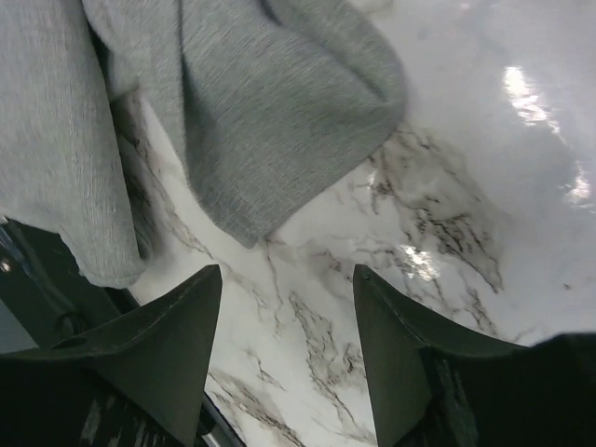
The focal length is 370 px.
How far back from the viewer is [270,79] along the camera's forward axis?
154 millimetres

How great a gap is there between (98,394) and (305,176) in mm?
127

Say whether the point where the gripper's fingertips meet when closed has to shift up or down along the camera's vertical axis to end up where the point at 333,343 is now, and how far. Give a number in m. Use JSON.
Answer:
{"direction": "down", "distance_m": 0.045}

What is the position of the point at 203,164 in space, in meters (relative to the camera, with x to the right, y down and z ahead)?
(-0.047, -0.030, 0.178)

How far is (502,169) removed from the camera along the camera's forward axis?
13.9cm

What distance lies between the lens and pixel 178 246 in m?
0.22

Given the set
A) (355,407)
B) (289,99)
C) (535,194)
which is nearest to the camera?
(535,194)

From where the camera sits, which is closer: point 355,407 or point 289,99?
point 289,99

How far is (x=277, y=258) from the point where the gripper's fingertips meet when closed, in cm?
4.5

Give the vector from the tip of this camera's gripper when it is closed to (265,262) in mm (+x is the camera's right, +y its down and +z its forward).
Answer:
(-13, 0, 48)

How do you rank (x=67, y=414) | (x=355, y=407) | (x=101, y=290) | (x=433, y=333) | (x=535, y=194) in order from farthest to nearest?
(x=101, y=290)
(x=355, y=407)
(x=535, y=194)
(x=433, y=333)
(x=67, y=414)

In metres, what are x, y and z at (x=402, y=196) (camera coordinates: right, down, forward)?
(0.044, -0.013, 0.157)

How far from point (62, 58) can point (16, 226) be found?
0.17 m

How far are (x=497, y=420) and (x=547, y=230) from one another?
0.12 metres

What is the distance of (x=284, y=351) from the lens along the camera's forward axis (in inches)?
8.54

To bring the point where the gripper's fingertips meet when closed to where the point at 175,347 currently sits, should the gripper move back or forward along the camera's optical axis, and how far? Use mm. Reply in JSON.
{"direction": "back", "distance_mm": 54}

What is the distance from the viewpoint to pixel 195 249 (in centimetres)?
21.3

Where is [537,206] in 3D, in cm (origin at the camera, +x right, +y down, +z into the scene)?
(9.1, -0.7, 13.9)

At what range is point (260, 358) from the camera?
0.23 m

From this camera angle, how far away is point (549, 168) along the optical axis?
0.13 metres

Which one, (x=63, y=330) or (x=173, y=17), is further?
(x=63, y=330)

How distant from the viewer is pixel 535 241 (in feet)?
0.47

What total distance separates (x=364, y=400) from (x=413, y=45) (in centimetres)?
18.3

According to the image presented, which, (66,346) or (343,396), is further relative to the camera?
(343,396)

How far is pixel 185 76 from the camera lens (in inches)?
6.14

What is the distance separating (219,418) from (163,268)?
0.409ft

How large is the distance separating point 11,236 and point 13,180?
0.07 meters
